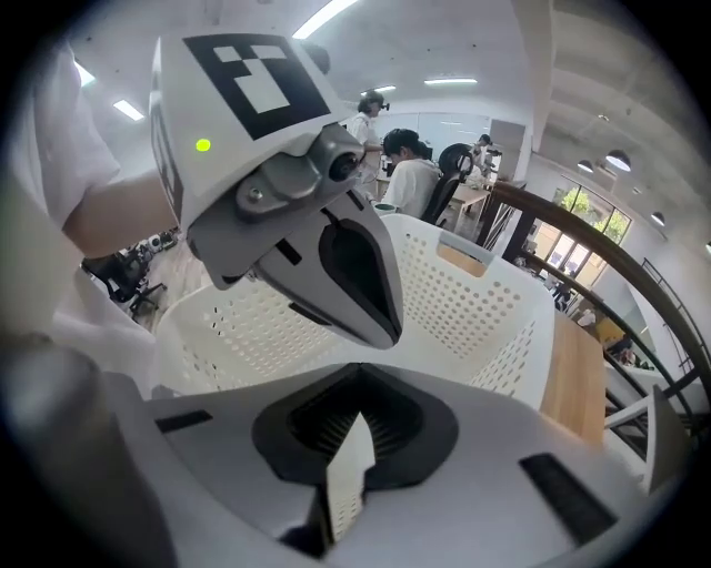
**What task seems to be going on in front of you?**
Handling a white plastic basket

**I want the one farther from the camera, point x=390, y=305 or point x=411, y=169.**
I think point x=411, y=169.

**the basket wall at x=472, y=298 further from lens than point x=432, y=343
Return a boolean.**
False

**How far is point x=338, y=139 from me, looking through this camera?**
The depth is 88 millimeters.

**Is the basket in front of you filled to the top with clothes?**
No, the basket looks empty.

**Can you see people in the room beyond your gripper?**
Yes, in the background

**Which is farther away in this picture, point x=402, y=163 or point x=247, y=296?**
Point x=402, y=163, I'd say.

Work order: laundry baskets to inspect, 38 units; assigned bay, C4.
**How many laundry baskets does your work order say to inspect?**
38 units

